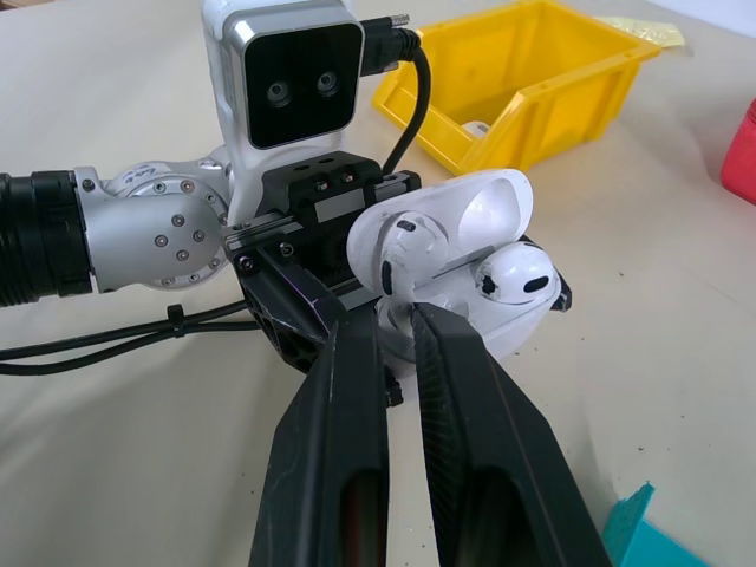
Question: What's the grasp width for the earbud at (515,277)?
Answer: Approx. 2.1 cm

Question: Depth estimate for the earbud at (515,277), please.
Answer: Approx. 12.0 cm

